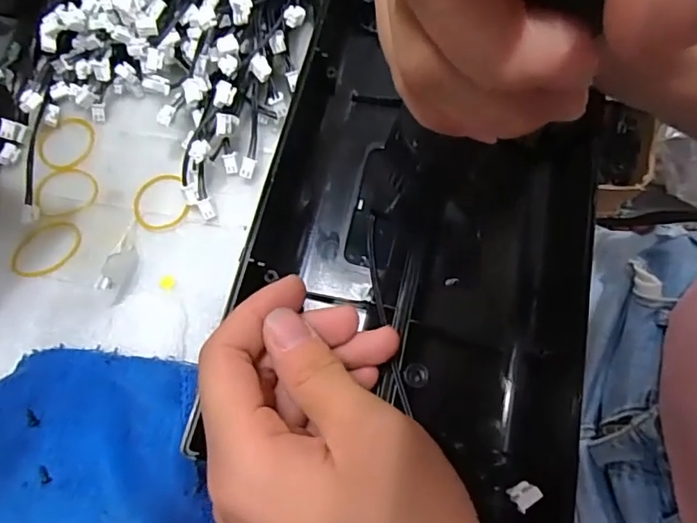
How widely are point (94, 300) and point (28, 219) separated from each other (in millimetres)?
55

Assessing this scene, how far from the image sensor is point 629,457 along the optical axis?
0.340 metres

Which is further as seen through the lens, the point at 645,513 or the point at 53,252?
the point at 645,513

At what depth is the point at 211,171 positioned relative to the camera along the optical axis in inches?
10.78

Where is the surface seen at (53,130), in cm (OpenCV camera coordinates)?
(-15.6, -6.9, 28.6)

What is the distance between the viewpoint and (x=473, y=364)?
0.751 feet

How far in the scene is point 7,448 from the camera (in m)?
0.218

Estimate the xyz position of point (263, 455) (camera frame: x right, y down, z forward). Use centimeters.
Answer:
(-2.4, 5.5, 15.2)

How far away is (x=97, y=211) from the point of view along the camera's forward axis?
0.880 ft

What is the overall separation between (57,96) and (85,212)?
7.1cm

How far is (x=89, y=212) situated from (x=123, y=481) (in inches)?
5.10

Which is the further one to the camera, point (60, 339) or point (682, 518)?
point (682, 518)

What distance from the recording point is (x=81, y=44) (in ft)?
0.908

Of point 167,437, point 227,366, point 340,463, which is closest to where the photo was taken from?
point 340,463

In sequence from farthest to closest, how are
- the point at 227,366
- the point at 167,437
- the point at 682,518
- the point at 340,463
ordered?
the point at 682,518
the point at 167,437
the point at 227,366
the point at 340,463

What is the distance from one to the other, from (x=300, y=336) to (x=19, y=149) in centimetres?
19.7

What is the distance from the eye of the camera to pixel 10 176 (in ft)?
0.910

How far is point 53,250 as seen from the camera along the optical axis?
0.259 metres

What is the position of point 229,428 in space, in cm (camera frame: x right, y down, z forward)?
(-3.4, 4.8, 15.7)

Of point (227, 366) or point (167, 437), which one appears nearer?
point (227, 366)

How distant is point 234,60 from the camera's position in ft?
0.836

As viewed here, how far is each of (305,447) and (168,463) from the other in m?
0.086
